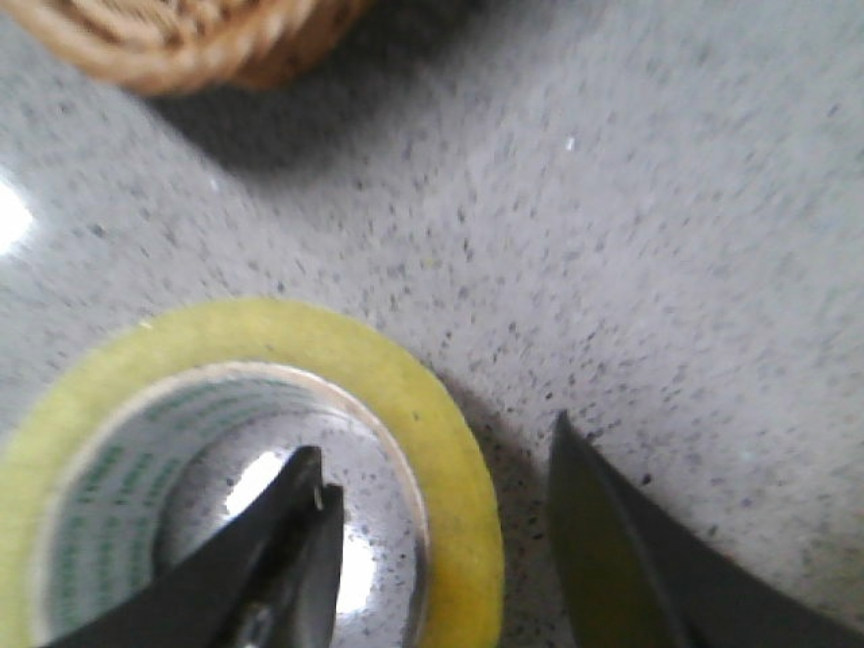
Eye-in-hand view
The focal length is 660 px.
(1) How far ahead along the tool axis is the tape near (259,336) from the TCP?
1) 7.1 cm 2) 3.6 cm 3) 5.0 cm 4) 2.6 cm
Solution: 2)
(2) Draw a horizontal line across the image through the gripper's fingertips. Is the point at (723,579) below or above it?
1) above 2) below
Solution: 2)
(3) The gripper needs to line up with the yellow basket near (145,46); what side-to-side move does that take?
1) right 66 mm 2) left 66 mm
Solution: 2)
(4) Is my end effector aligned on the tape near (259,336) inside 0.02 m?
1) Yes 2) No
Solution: 2)
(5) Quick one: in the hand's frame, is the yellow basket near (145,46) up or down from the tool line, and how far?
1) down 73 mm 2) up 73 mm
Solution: 2)
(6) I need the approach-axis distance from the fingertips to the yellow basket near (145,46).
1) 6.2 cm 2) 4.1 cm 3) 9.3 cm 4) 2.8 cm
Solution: 1)
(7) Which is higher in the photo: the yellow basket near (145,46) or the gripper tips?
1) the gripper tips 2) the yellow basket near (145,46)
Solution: 2)
